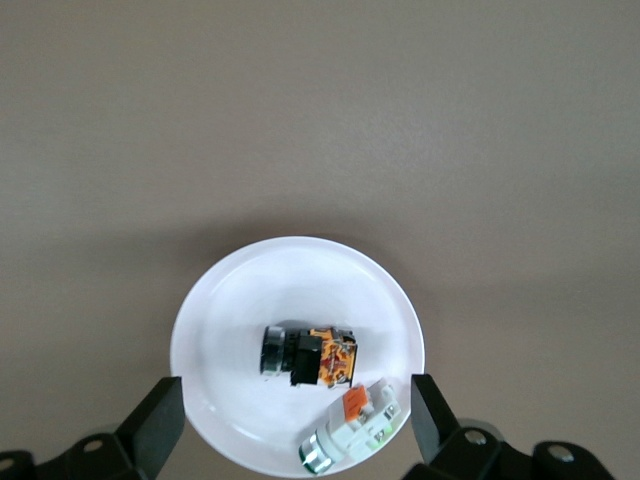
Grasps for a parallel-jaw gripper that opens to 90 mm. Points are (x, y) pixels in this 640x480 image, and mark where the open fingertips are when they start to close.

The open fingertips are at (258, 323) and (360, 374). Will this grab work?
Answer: Yes

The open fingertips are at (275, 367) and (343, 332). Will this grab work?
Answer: No

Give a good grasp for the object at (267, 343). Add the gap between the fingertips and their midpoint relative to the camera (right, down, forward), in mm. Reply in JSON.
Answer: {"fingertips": [[304, 386], [313, 313]], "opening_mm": 59, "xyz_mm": [-10, 83, 296]}

